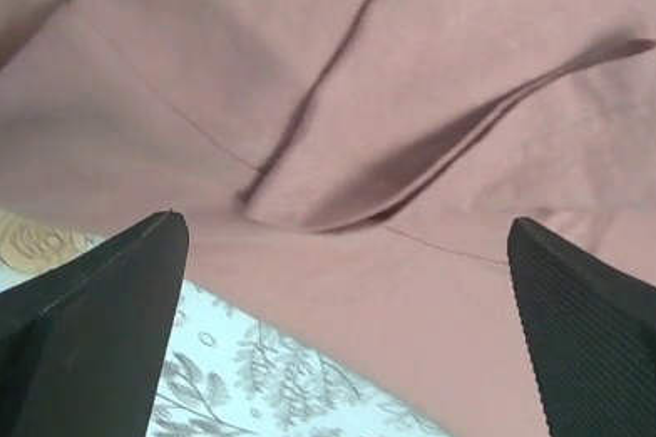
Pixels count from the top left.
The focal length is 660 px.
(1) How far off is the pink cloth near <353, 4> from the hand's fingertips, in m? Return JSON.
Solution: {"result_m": 0.087}
